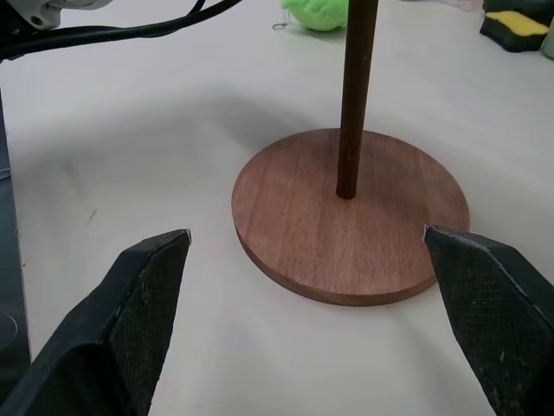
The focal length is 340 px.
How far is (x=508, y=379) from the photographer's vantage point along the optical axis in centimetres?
6.6

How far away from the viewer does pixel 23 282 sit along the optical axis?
0.598 ft

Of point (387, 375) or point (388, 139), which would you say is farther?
point (388, 139)

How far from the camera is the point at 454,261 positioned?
0.280 feet

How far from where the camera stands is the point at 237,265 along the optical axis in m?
0.181

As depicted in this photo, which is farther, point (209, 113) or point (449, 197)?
point (209, 113)

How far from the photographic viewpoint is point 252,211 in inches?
7.75

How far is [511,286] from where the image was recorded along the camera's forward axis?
0.215 feet

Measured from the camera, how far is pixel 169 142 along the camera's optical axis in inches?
10.35

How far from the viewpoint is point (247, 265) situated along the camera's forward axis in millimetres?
181

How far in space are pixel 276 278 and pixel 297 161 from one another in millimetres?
86

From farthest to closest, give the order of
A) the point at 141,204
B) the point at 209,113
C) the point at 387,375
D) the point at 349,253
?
1. the point at 209,113
2. the point at 141,204
3. the point at 349,253
4. the point at 387,375

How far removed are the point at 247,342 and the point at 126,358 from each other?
9.6 centimetres

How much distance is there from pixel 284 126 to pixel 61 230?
0.559ft

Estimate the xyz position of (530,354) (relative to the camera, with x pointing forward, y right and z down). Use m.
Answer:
(0.061, 0.047, 0.027)

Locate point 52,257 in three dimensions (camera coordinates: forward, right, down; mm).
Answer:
(191, -125, 29)

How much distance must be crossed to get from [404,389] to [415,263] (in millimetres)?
59

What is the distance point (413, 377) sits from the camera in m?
0.135

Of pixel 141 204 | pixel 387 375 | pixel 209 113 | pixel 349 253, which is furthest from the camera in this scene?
pixel 209 113

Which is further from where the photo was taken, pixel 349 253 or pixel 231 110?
pixel 231 110

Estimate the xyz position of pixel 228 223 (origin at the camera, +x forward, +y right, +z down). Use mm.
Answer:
(202, -25, 9)

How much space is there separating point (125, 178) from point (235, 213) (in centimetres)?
9.3

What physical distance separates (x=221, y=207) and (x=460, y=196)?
142mm
